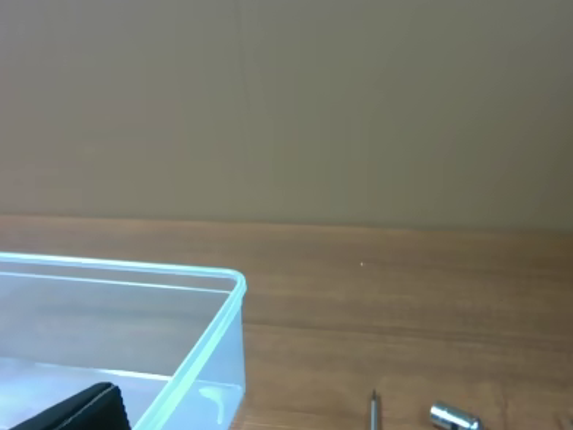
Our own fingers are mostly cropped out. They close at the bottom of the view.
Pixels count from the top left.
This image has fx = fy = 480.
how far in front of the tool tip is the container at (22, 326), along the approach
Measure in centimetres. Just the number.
23.8
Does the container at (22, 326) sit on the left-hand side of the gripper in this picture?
Yes
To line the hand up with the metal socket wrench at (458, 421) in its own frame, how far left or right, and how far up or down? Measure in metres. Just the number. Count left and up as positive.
[-0.066, -0.176]
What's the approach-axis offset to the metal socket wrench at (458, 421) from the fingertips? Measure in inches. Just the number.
6.6
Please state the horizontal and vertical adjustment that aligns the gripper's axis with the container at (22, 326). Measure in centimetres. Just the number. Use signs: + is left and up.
[27.0, -15.2]
